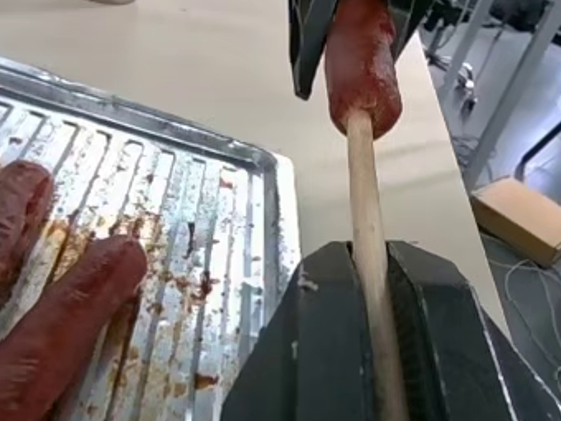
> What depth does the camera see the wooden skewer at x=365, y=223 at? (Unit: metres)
About 0.102 meters
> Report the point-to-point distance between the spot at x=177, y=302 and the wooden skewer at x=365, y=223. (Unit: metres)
About 0.113 meters
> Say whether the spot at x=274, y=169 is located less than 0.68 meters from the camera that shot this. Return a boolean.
True
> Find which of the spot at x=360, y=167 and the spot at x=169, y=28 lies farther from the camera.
The spot at x=169, y=28
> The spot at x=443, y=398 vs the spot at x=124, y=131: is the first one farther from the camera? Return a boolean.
False
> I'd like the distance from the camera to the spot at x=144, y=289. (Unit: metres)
About 0.203 meters
